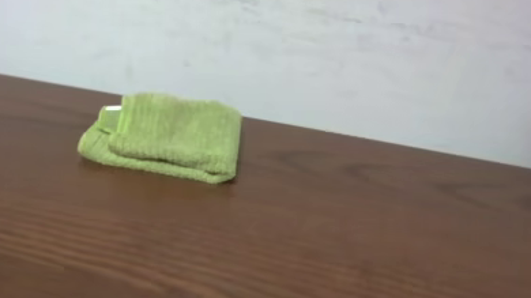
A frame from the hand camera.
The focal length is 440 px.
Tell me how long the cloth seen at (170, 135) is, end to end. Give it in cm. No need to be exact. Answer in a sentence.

It measures roughly 16 centimeters.

